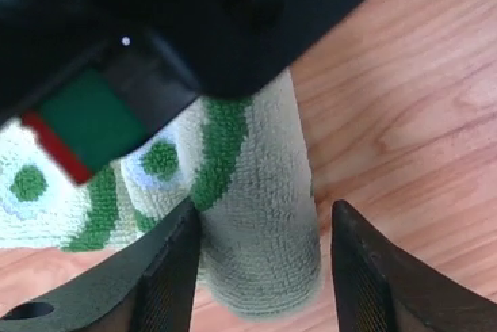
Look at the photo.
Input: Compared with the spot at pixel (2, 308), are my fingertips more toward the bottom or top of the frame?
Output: top
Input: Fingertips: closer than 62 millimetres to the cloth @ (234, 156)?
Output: yep
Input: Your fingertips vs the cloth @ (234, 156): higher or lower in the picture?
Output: lower
